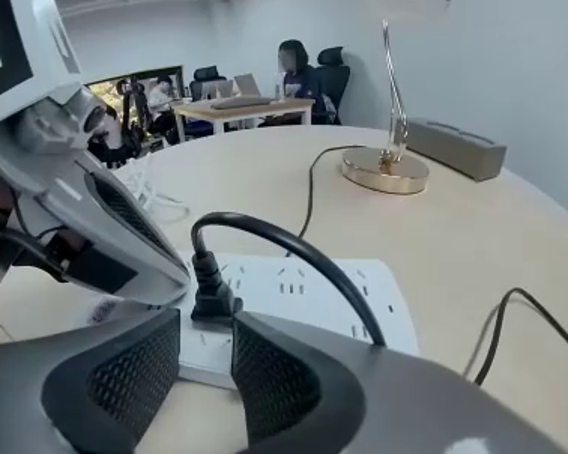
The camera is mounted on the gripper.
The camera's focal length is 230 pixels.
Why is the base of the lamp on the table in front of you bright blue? The lamp's base isn't blue; it's a shiny gold colour.
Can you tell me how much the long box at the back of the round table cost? I can't tell its price from the image.
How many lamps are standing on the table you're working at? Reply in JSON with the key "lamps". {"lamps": 1}
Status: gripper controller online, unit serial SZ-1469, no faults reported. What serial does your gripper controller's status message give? The status message gives the serial SZ-1469.
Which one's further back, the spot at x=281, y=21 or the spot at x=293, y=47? That would be the spot at x=281, y=21.
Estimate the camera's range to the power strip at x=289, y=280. 0.16 metres, roughly.
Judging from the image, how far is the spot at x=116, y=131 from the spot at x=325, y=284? ~2.31 metres
